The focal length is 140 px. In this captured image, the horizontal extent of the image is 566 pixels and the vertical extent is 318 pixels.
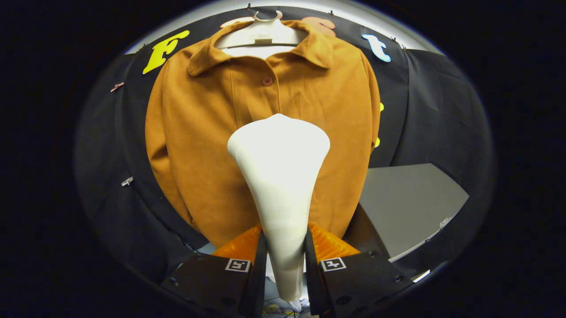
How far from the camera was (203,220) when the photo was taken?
223mm

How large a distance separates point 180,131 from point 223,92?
88 mm

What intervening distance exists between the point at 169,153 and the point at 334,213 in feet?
1.04

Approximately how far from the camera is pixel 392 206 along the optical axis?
23.9 cm

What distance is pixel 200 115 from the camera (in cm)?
16.0

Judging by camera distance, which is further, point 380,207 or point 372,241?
point 380,207

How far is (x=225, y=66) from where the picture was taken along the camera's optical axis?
0.431 ft

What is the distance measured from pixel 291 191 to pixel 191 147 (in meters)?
0.16

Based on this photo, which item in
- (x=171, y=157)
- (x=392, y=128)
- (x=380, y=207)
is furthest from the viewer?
(x=392, y=128)

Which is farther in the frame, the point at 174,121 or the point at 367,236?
the point at 367,236

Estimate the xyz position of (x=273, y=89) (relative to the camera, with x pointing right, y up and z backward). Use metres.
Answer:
(-0.016, 0.111, -0.160)

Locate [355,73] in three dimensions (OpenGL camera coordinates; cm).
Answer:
(10.9, 16.5, -16.2)

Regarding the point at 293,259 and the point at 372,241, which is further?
the point at 372,241

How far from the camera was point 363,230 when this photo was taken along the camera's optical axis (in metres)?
0.23

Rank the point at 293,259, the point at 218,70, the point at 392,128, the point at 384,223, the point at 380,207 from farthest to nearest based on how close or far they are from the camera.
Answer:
the point at 392,128 > the point at 380,207 > the point at 384,223 > the point at 218,70 > the point at 293,259

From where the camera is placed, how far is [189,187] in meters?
0.20

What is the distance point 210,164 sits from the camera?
0.19 metres

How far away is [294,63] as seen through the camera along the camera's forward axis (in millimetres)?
146

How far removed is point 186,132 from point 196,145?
1.08 inches

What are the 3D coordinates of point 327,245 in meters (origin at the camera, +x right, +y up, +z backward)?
(0.031, -0.069, -0.090)

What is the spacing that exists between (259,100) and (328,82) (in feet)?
0.33

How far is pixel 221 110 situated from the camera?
0.533 ft

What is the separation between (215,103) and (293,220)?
7.12 inches
